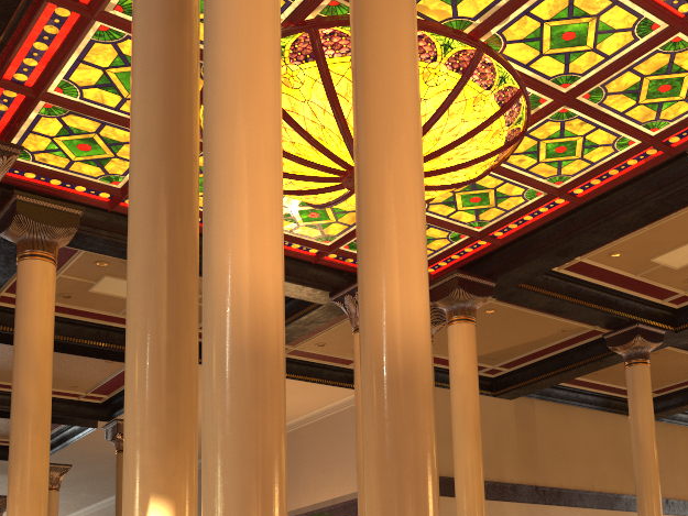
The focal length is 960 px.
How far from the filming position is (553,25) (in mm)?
7999

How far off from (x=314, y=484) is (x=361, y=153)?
14401 mm

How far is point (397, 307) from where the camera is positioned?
4596 mm

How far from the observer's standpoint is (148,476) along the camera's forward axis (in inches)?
177

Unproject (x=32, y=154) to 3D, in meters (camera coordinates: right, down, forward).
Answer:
(-2.89, -0.90, 9.72)

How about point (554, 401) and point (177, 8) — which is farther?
point (554, 401)

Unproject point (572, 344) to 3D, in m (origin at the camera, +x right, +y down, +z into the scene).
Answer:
(3.69, 1.35, 15.28)

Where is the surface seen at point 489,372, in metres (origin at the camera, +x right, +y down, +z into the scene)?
(2.53, 1.95, 16.54)

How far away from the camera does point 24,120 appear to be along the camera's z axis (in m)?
9.15

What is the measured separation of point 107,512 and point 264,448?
81.3ft

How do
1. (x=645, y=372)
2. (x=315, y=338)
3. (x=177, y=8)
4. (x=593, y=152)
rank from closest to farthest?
(x=177, y=8), (x=593, y=152), (x=645, y=372), (x=315, y=338)

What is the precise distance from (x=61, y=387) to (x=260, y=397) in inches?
533

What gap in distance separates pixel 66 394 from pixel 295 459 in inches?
186

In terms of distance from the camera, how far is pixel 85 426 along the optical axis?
17929 mm

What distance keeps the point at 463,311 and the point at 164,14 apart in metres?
6.90

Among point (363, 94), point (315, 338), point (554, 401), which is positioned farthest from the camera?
point (554, 401)

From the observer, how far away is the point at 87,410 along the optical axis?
687 inches

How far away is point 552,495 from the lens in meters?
16.9

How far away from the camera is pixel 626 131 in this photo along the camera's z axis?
9.32 meters

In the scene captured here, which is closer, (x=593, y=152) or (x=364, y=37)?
(x=364, y=37)

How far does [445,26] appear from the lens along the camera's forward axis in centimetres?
795

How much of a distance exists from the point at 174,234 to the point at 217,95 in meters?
0.81

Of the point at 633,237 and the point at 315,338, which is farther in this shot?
the point at 315,338
